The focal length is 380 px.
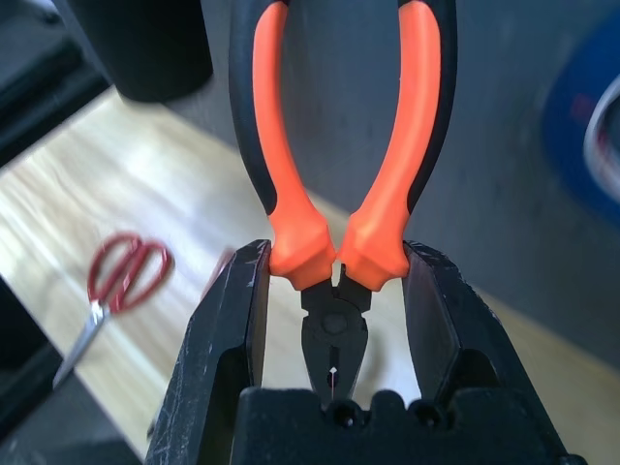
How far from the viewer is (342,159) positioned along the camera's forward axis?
0.332 m

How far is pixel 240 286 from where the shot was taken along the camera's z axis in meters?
0.094

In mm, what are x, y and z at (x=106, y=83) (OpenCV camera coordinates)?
(-436, -333, 849)

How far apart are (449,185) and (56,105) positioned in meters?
0.859

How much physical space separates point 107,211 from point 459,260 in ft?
1.342

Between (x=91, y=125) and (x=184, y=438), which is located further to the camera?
(x=91, y=125)

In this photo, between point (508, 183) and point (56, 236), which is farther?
point (56, 236)

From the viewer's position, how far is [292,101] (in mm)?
319

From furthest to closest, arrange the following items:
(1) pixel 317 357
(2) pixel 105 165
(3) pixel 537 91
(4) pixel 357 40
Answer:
(2) pixel 105 165, (4) pixel 357 40, (3) pixel 537 91, (1) pixel 317 357

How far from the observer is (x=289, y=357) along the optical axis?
34.4cm

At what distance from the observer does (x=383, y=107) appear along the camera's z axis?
0.253 metres

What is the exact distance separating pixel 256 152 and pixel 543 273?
0.250 meters

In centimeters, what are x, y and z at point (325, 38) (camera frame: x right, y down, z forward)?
(1.5, -12.4, 24.2)

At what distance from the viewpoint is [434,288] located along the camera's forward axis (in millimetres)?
95

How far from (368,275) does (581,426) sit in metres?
0.282

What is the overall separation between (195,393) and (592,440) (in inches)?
13.01

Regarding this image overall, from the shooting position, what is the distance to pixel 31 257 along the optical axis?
454 mm

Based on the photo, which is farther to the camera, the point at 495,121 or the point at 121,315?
the point at 121,315

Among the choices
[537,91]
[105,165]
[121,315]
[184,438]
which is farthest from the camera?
[105,165]

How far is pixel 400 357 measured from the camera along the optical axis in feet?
1.076

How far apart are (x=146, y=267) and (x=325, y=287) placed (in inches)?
13.82

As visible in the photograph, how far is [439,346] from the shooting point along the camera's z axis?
3.45 inches

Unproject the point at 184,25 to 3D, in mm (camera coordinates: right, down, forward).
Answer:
(-64, -113, 207)
